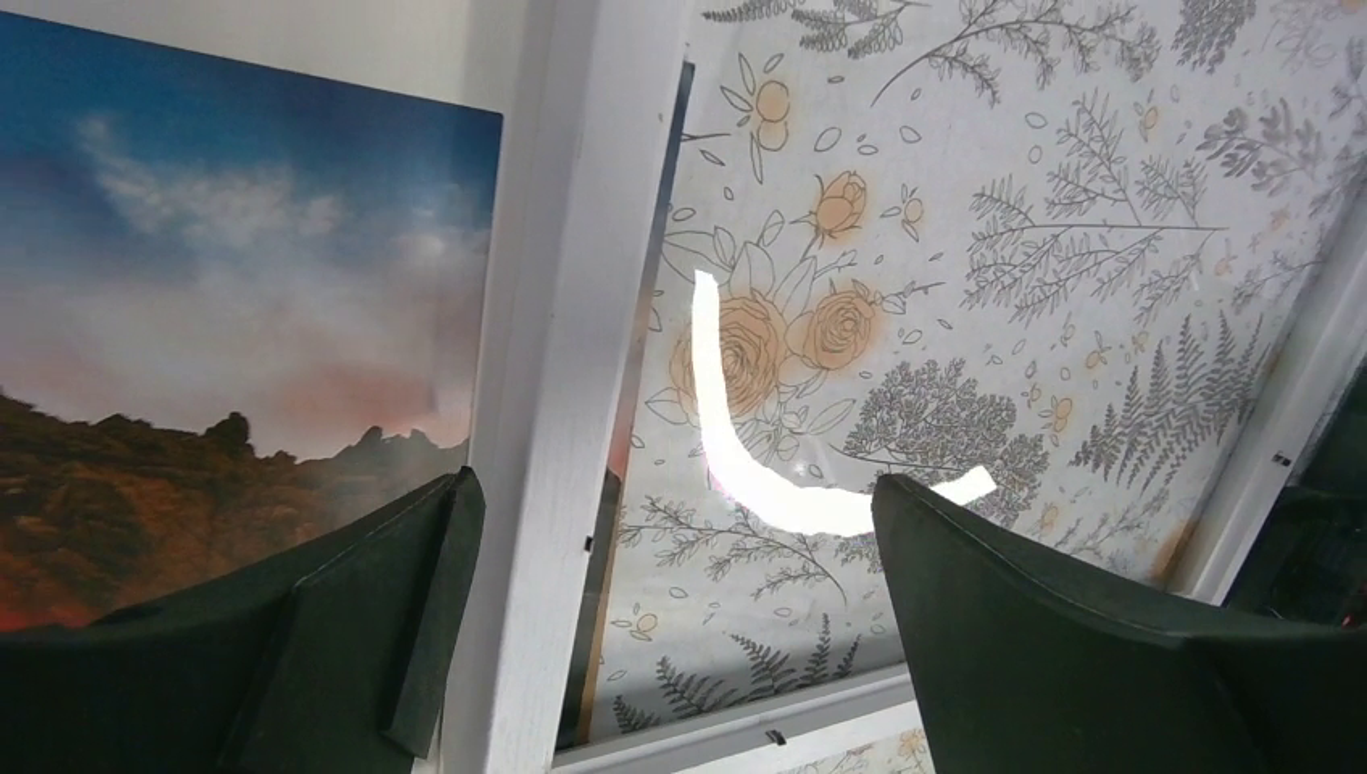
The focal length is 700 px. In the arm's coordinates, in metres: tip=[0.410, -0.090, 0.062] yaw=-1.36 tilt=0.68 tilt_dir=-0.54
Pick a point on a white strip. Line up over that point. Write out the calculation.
White strip: pixel (800, 508)
Spot straight below the gripper: (593, 404)
Offset right in the image ≈ 0.076 m
Offset up in the image ≈ -0.056 m
Image right, in the arm's axes = (cos(yaw), sin(yaw)) = (cos(-1.36), sin(-1.36)) = (0.209, -0.978)
Image up, in the arm's axes = (-sin(yaw), cos(yaw)) = (0.978, 0.209)
Move = offset right × image right + offset up × image up = 0.076 × (0.209, -0.978) + (-0.056) × (0.978, 0.209) = (-0.039, -0.086) m
Goal = tip + move = (0.410, -0.090) + (-0.039, -0.086) = (0.371, -0.176) m
Distance to move = √((-0.039)² + (-0.086)²) = 0.094 m
Lined up already (within 0.02 m)? 0.094 ≥ 0.02, so no
